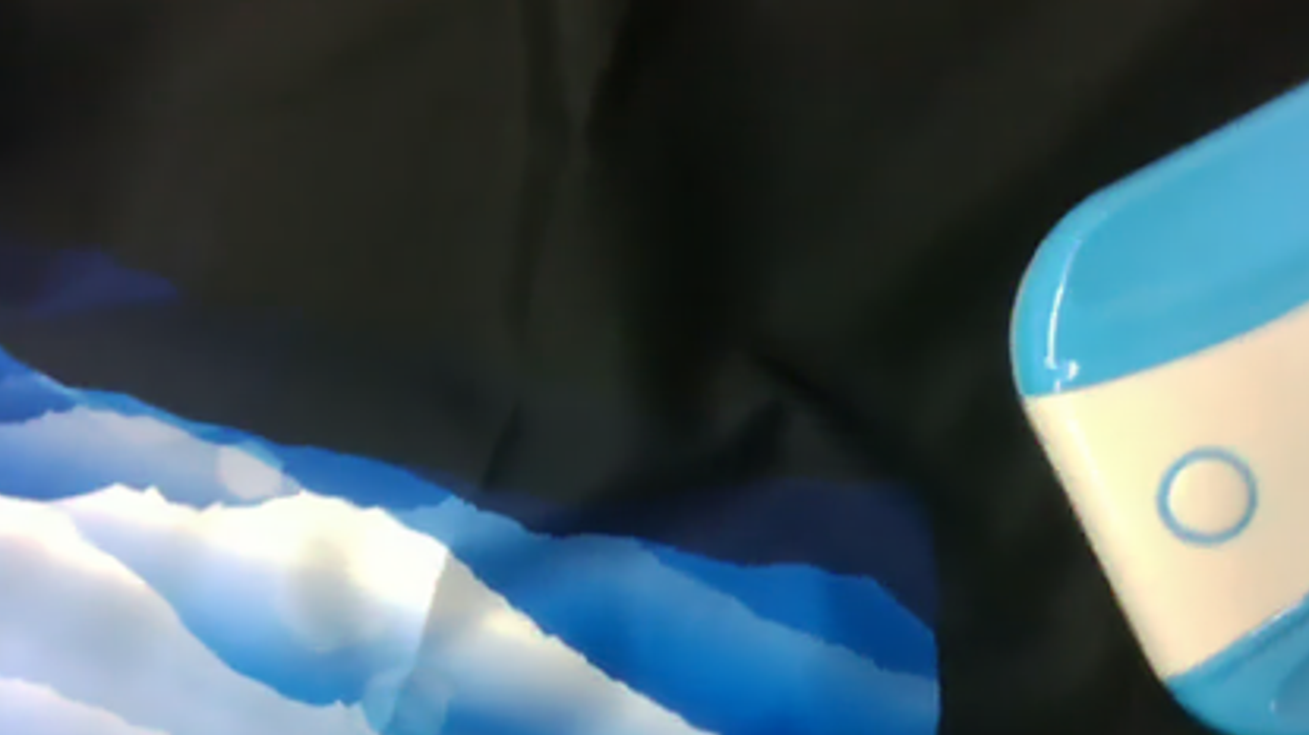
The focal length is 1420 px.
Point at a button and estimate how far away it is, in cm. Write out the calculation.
Pixel: (1212, 496)
Edges: (1171, 531), (1240, 462)
Size in the image = sqrt((1240 - 1171)^2 + (531 - 462)^2) = 98 px
Real size ≈ 2.7 cm
Distance from the camera = focal length * real size / size in the image = 1420 * 2.7 / 98 = 39.1 cm
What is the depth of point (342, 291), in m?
0.401
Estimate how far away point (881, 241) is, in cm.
41.4
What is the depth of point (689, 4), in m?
0.403
